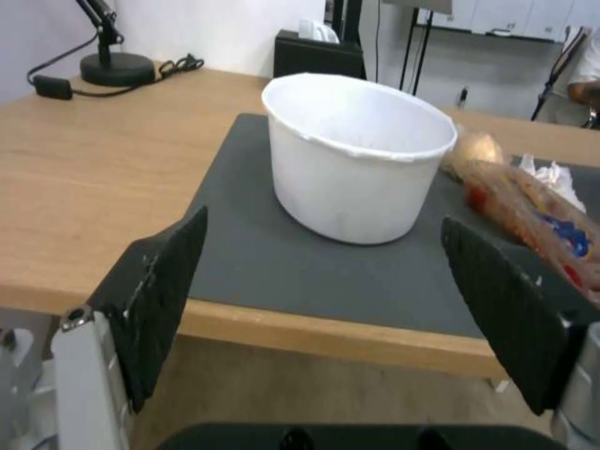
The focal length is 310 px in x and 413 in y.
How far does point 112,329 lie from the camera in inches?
2.93

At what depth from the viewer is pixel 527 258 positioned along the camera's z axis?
3.61 inches

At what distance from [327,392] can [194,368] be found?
49.4 cm

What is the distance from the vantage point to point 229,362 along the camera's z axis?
1149 mm

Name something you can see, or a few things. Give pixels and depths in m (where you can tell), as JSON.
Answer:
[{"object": "crumpled tissue", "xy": [554, 178]}, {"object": "tray", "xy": [537, 218], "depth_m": 0.360}, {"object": "bowl", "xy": [357, 157], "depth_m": 0.280}]

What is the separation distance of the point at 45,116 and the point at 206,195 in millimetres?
352

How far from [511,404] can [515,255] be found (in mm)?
1357

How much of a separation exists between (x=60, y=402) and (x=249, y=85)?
752mm

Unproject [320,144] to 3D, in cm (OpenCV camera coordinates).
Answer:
(1.9, -5.8, 28.7)

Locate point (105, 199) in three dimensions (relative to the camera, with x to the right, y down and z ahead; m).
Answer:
(-0.229, -0.024, 0.358)

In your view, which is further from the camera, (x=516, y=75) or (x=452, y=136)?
(x=516, y=75)

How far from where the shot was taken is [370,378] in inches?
44.79

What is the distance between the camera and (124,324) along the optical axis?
0.07 m

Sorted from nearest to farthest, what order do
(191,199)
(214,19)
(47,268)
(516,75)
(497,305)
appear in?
(497,305) < (47,268) < (191,199) < (214,19) < (516,75)

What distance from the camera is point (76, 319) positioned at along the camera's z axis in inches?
2.91

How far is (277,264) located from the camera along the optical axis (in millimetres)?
304

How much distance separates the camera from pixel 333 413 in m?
1.03

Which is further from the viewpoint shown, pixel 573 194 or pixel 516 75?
pixel 516 75
